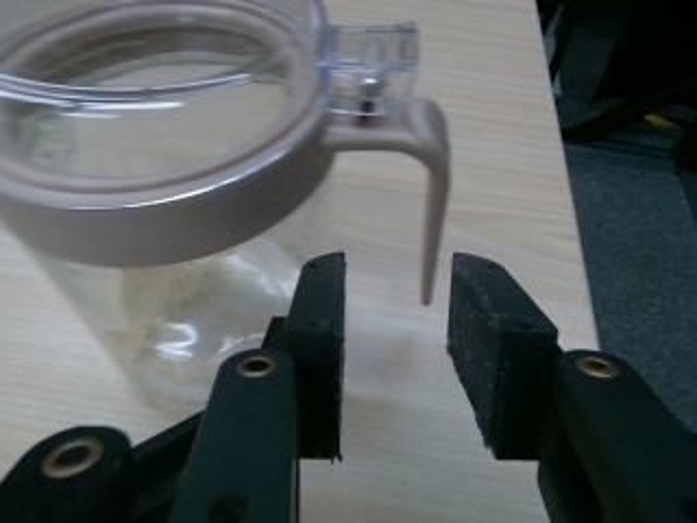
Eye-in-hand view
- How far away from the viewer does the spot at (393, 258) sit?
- approx. 7.7 inches
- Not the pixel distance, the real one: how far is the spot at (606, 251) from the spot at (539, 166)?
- approx. 38.7 inches
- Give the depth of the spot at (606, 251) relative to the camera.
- approx. 42.5 inches
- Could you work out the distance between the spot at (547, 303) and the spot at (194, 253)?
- approx. 5.7 inches
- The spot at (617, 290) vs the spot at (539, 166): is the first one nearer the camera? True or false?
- false
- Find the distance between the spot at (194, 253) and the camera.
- approx. 3.6 inches
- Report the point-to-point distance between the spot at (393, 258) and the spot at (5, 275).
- approx. 6.1 inches
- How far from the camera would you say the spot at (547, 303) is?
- approx. 7.3 inches
